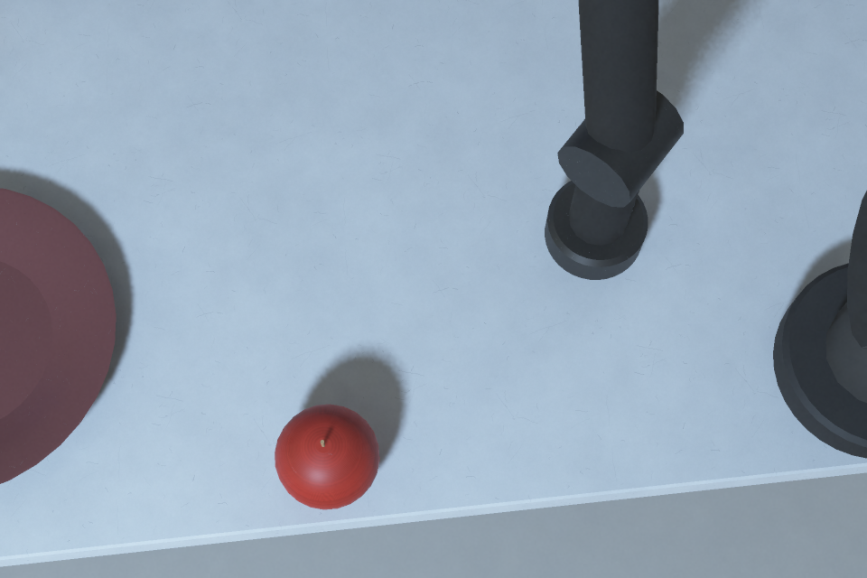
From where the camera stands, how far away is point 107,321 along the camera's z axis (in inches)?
37.56

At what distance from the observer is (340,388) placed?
958mm

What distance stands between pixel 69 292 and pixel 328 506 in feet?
0.861

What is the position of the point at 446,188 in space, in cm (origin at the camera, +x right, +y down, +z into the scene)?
(1.0, -7.9, 101.4)

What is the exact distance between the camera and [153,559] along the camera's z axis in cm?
173.5

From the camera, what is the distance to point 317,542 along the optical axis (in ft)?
5.718

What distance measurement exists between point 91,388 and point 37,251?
0.124m

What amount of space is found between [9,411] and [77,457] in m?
0.062

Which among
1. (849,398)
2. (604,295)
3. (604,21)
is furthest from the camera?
(604,295)

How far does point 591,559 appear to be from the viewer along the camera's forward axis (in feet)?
5.692

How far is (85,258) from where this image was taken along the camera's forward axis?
97.3 cm

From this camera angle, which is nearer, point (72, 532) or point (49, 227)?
point (72, 532)

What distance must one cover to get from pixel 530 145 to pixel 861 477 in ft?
3.201

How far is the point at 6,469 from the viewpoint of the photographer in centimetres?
91.7

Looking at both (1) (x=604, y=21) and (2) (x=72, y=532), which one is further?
(2) (x=72, y=532)

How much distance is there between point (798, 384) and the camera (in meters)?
0.923

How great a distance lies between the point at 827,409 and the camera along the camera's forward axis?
916mm

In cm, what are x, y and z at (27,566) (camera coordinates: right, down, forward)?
(-54.2, 37.1, 173.2)

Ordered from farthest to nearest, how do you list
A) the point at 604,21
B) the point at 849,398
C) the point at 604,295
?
1. the point at 604,295
2. the point at 849,398
3. the point at 604,21

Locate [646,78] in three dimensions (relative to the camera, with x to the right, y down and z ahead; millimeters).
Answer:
(124, -123, 759)

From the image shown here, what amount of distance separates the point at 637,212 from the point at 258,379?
30.8 centimetres

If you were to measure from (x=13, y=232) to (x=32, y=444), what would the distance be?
0.557ft
